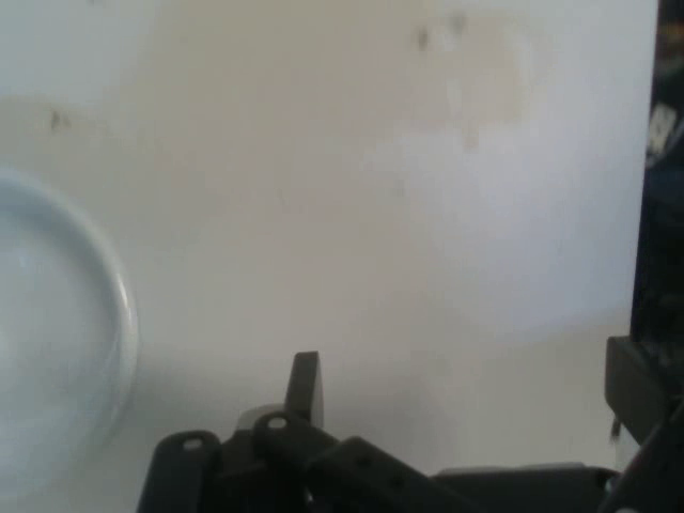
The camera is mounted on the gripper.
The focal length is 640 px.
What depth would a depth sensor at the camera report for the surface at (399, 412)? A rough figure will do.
0.34 m

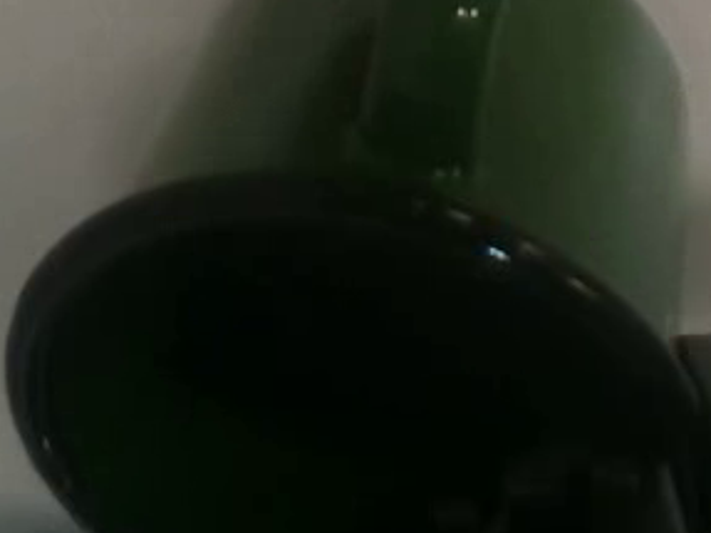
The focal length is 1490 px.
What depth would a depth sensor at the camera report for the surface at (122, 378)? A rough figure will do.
0.19 m

